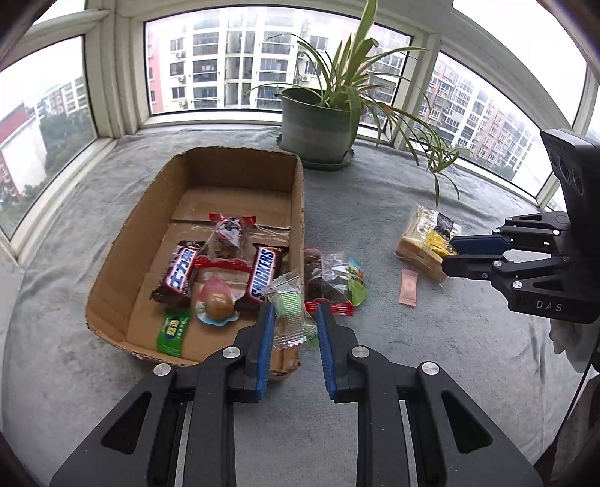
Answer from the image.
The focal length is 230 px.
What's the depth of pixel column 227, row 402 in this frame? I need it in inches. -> Roughly 2.1in from the viewpoint.
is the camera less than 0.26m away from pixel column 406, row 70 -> no
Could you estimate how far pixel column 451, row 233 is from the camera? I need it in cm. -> Somewhere near 26.0cm.
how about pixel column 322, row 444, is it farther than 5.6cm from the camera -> yes
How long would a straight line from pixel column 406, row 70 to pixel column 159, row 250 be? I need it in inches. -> It's about 23.7in.
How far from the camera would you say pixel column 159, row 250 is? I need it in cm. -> About 22.9cm from the camera.
